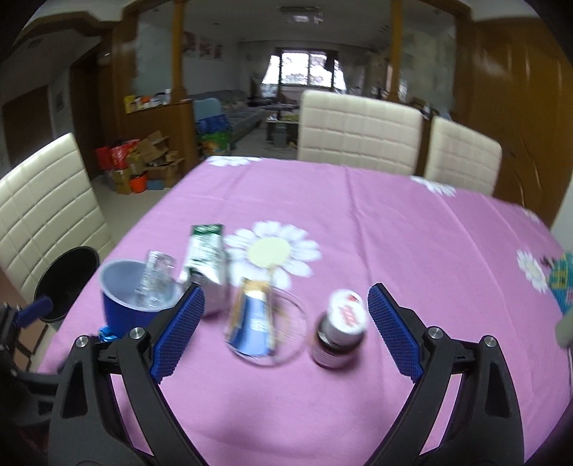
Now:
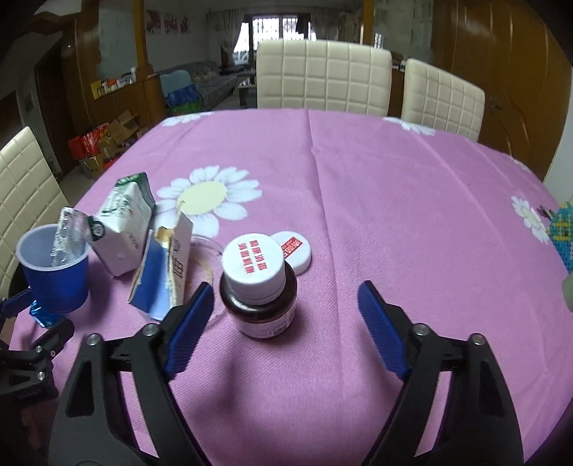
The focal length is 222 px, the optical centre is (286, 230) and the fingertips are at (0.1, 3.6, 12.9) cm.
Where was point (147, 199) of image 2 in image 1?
[222, 248]
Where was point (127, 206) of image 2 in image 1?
[218, 259]
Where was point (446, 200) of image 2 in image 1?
[461, 263]
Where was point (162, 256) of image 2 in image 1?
[249, 303]
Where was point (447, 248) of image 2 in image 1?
[459, 305]
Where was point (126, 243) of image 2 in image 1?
[218, 291]
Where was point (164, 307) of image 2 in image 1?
[254, 345]
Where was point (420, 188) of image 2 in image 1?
[442, 253]
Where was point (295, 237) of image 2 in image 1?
[351, 294]
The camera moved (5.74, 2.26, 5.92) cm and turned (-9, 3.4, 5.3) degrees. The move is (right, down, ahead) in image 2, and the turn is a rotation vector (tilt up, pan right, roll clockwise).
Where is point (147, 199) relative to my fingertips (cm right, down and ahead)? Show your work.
In image 1: (222, 248)
Lens distortion: too large to triangulate
Estimated depth ≈ 20.3 cm
Right of the camera ≈ -14.9 cm
Down from the camera ≈ -3.3 cm
From the fingertips = (right, down, depth) - fingertips = (-14.9, -3.3, 20.3) - (0.1, 3.6, 12.9) = (-15.0, -6.9, 7.4) cm
Between the fingers? no
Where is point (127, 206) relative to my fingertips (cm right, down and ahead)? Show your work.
In image 1: (218, 259)
Lens distortion: too large to triangulate
Estimated depth ≈ 15.5 cm
Right of the camera ≈ -13.7 cm
Down from the camera ≈ -2.0 cm
From the fingertips = (right, down, depth) - fingertips = (-13.7, -2.0, 15.5) - (0.1, 3.6, 12.9) = (-13.8, -5.6, 2.6) cm
Between the fingers? no
